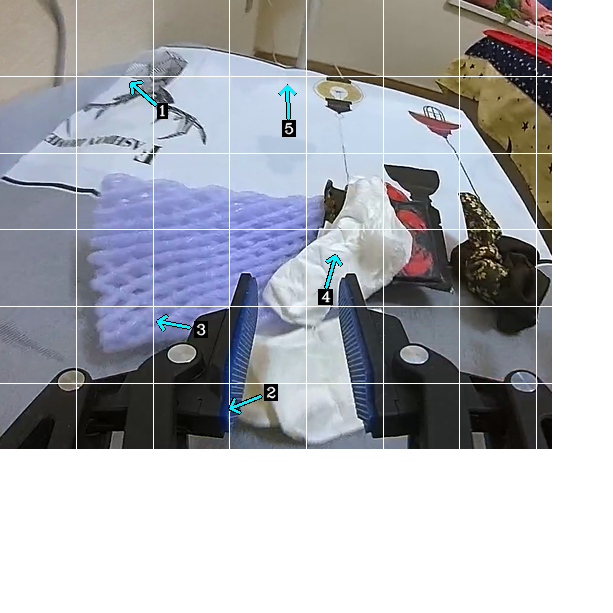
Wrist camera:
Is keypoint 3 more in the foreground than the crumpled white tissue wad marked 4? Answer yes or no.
yes
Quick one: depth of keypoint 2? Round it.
7 cm
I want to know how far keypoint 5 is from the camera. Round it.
44 cm
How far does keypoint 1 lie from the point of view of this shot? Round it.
40 cm
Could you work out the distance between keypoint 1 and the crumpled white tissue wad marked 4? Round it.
35 cm
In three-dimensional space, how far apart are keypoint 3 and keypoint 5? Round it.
36 cm
